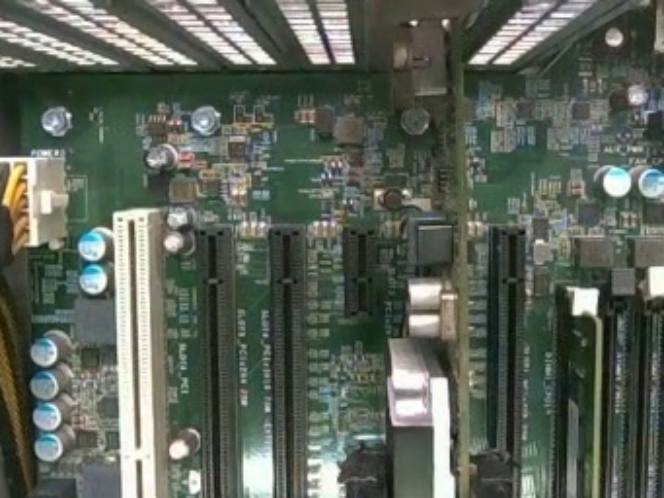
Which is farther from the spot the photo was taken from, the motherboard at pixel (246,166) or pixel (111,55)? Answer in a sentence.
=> The motherboard at pixel (246,166) lies farther out.
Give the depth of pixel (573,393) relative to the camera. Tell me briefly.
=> Maybe 8.4in.
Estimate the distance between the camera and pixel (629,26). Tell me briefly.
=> Around 8.0in.
